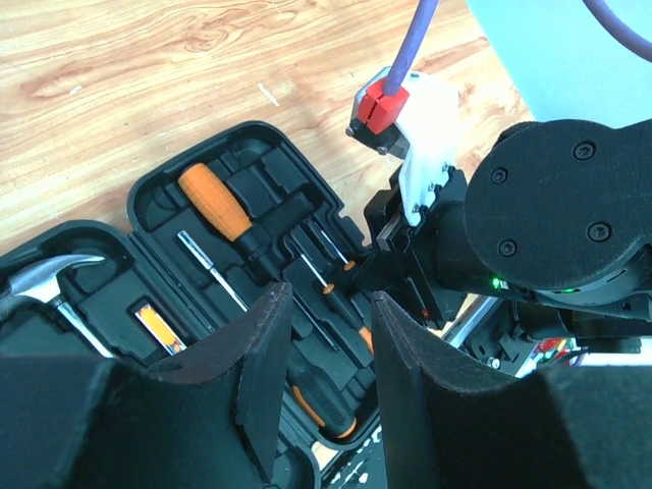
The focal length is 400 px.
(1) i need the depth for the hammer
Use cm.
Solution: 23.8
(2) Which way to the hammer from the tool tip, left or right?
Solution: left
(3) How far does the hand need to go straight ahead to be even with the case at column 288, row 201 (cm)?
Solution: 17.3
(4) On which side, left or right, of the fingers is the case?
Solution: left
